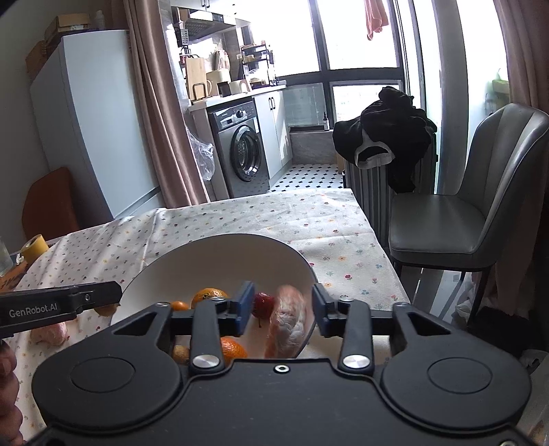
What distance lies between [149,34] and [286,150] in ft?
6.181

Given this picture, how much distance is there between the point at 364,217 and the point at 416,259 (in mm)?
509

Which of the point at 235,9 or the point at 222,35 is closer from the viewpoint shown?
the point at 235,9

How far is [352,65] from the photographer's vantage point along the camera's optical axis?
6.961 ft

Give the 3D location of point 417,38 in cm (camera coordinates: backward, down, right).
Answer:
(-116.7, -124.0, 89.5)

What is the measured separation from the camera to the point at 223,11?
5.124 ft

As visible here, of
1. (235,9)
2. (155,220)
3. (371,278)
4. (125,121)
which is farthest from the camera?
(235,9)

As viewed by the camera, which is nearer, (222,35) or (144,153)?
(144,153)

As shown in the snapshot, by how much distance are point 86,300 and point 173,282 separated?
0.494 feet

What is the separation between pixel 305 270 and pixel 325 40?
267.2 cm

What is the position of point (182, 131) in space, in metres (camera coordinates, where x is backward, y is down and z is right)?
(-1.186, -0.493, -0.515)

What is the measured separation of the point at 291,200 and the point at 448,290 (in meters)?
1.061

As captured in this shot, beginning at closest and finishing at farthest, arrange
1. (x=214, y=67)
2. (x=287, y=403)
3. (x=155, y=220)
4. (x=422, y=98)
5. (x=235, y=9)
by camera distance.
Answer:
1. (x=287, y=403)
2. (x=155, y=220)
3. (x=422, y=98)
4. (x=235, y=9)
5. (x=214, y=67)

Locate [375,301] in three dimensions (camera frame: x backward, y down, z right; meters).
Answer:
(-0.230, 0.072, 0.091)

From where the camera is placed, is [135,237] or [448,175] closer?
[135,237]

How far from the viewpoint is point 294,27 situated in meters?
2.090

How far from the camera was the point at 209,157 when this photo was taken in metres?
1.469

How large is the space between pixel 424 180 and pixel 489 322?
2.294ft

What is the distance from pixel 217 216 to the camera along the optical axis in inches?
17.26

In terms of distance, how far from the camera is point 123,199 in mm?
983

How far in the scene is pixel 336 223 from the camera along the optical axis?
356 mm

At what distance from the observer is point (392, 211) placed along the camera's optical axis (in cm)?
94.2

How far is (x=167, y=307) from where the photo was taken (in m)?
0.085
